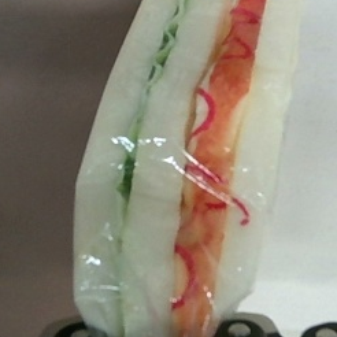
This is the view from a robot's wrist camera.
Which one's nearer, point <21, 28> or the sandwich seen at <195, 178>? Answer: the sandwich seen at <195, 178>
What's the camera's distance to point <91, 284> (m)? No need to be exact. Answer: It's roughly 0.12 metres from the lens.
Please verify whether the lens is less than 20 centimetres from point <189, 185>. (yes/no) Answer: Yes
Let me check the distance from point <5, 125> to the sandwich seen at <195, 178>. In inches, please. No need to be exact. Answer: They're about 7 inches apart.
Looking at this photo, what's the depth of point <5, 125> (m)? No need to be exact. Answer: Around 0.28 metres.
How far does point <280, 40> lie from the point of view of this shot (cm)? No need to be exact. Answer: 14 centimetres or so.
